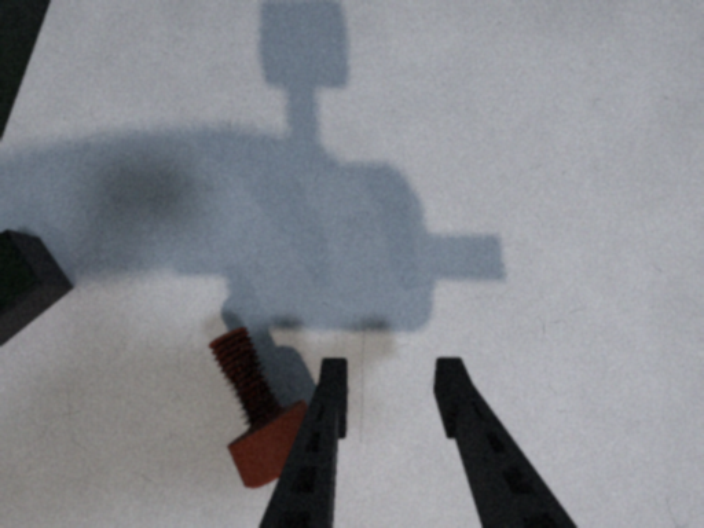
Prompt: I'd like the distance from the camera to the bolt at 274,437. [cm] No need to be exact.
Response: 11 centimeters

Prompt: How far would I have to move to get from the point at 68,61 to the bolt at 274,437 in a straight line, in cm? No need to be exact.
Response: 22 centimeters

Prompt: Which is farther out, the point at 68,61 or the point at 142,289?
Response: the point at 68,61

Prompt: How far would I have to move to get from the point at 94,290 to the point at 351,263 in a straight line, in cm? No need to be exact.
Response: 12 centimeters

Prompt: What's the z-distance of the point at 118,466 from the camera, in cm? No need to be exact.
Response: 14 centimeters

Prompt: What distance is the point at 351,263 from the camera at, in cm? No need to be exact.
Response: 15 centimeters

